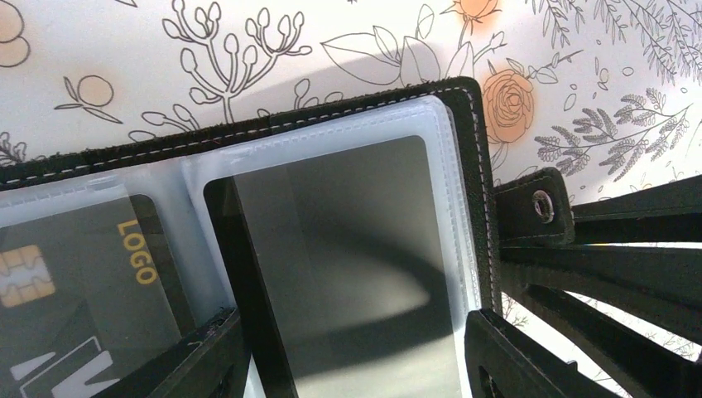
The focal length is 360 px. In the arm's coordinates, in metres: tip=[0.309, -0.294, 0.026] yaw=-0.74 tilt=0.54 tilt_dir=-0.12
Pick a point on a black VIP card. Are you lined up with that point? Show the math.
Black VIP card: pixel (96, 311)
Where the gripper would land: (358, 327)
Error right in the image ~ -0.058 m
Error up in the image ~ 0.013 m
Image right, in the arm's axes = (cos(yaw), sin(yaw)) = (cos(-0.74), sin(-0.74)) = (0.738, -0.674)
Image up, in the arm's axes = (-sin(yaw), cos(yaw)) = (0.674, 0.738)
Move = error right * image right + error up * image up = -0.058 * (0.738, -0.674) + 0.013 * (0.674, 0.738) = (-0.034, 0.049) m
New position = tip + move = (0.309, -0.294) + (-0.034, 0.049) = (0.275, -0.245) m
Distance to move = sqrt((-0.034)**2 + 0.049**2) = 0.060 m
Lined up (within 0.02 m)? 0.060 >= 0.02, so no
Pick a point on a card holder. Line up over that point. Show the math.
Card holder: pixel (323, 202)
Where the gripper would land: (358, 327)
Error right in the image ~ -0.008 m
Error up in the image ~ 0.034 m
Image right, in the arm's axes = (cos(yaw), sin(yaw)) = (cos(-0.74), sin(-0.74)) = (0.738, -0.674)
Image up, in the arm's axes = (-sin(yaw), cos(yaw)) = (0.674, 0.738)
Move = error right * image right + error up * image up = -0.008 * (0.738, -0.674) + 0.034 * (0.674, 0.738) = (0.017, 0.030) m
New position = tip + move = (0.309, -0.294) + (0.017, 0.030) = (0.326, -0.264) m
Distance to move = sqrt(0.017**2 + 0.030**2) = 0.034 m
Lined up already (within 0.02 m)? 0.034 >= 0.02, so no
